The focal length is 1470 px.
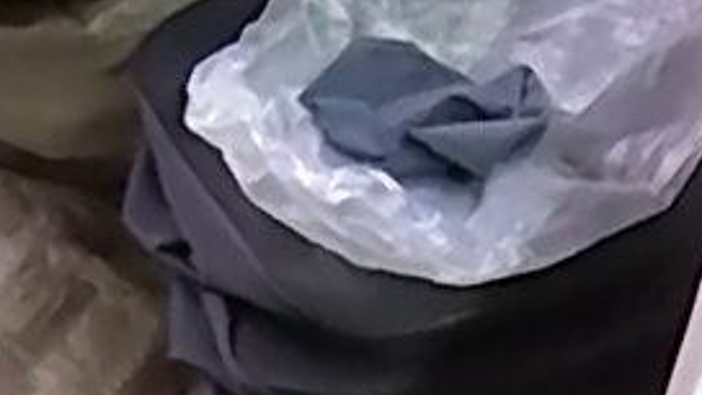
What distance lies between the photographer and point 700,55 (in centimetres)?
101.3

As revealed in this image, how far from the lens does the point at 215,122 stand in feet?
3.294

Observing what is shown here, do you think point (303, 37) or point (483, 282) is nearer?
point (483, 282)

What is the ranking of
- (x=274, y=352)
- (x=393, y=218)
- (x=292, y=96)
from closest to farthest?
(x=393, y=218) → (x=274, y=352) → (x=292, y=96)

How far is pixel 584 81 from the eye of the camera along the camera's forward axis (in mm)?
1038

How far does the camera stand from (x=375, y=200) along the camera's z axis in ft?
2.828

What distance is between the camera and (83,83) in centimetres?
138.5

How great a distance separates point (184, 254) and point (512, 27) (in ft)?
1.006

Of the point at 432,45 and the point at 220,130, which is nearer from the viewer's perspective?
the point at 220,130

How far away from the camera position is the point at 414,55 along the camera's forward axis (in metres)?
1.094

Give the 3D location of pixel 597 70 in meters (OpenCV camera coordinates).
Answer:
(0.174, -0.090, 1.035)

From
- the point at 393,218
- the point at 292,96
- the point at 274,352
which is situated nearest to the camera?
the point at 393,218

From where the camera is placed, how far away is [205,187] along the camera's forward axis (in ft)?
3.330

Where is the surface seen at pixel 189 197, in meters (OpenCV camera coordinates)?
(-0.112, 0.000, 1.021)

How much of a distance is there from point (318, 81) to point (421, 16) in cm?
11.0

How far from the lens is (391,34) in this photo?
3.696ft

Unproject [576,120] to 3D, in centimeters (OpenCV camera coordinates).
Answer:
(15.9, -5.5, 103.1)

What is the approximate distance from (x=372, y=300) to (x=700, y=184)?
0.704ft

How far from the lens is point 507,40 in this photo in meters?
1.118

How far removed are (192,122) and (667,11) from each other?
0.339 metres

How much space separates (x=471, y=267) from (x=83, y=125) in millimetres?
601

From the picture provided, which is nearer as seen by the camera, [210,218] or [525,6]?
[210,218]

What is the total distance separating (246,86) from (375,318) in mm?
243
